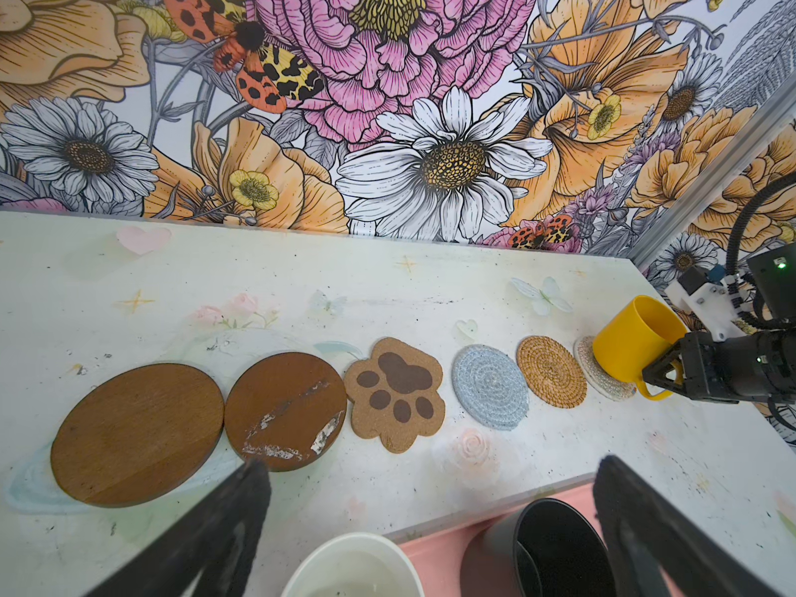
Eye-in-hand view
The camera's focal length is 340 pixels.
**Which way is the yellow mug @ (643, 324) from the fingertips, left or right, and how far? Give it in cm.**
right 27.4

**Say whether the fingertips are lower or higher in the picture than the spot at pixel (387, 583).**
higher

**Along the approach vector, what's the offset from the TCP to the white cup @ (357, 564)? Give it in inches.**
2.3

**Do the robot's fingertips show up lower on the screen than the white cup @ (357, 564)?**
no

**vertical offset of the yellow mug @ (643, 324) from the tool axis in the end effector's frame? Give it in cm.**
down 14.5

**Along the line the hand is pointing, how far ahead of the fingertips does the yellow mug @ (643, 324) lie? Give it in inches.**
11.9

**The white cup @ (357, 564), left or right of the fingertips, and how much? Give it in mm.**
left 48

